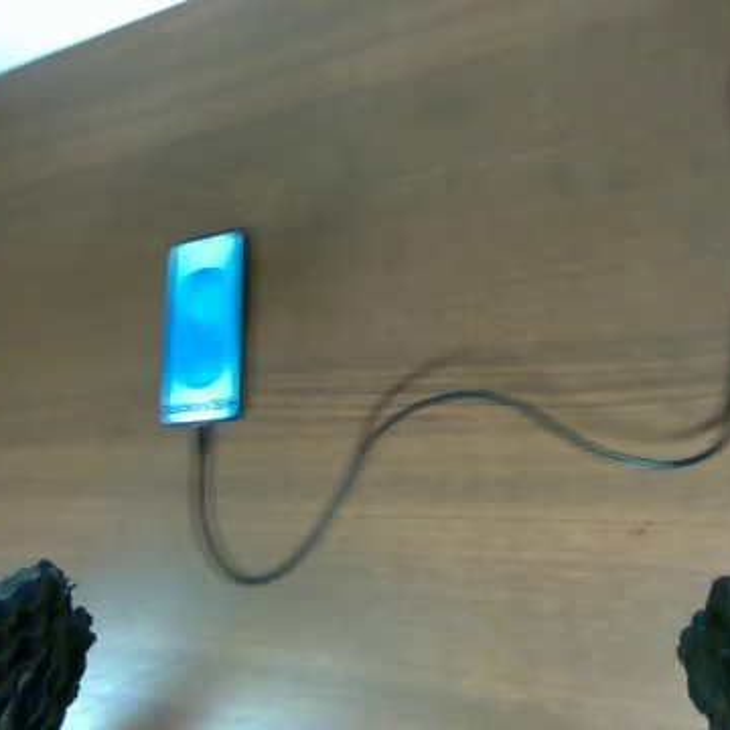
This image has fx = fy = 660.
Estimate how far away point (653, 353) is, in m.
0.409
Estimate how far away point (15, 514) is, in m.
0.611
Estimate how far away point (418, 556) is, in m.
0.447
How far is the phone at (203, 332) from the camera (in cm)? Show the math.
Actual span ≈ 15.8 cm
Edge pixels: (200, 422), (208, 235)
Span in pixels = √((208 - 200)² + (422 - 235)²) = 187 px
Distance = focal length · actual span / span in pixels = 660 · 15.8 / 187 = 55.8 cm
